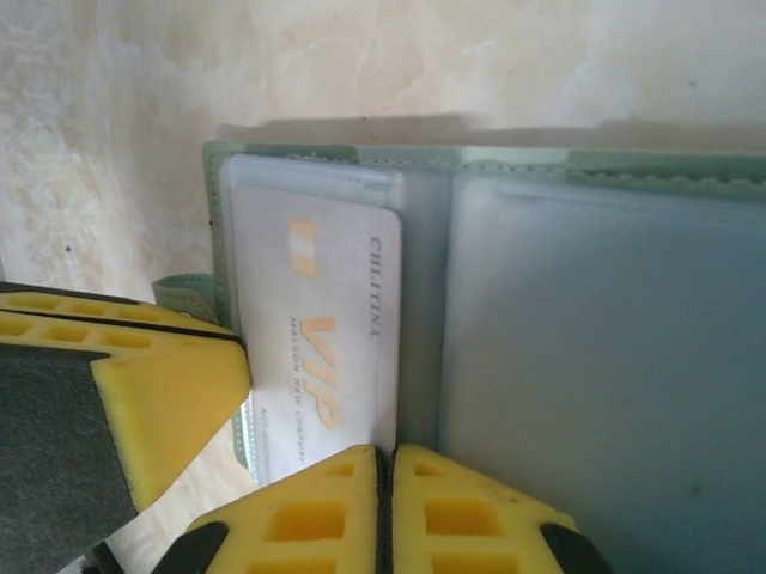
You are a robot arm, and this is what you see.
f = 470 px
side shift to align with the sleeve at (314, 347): 0.6 inches left
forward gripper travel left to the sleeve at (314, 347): 0.7 inches
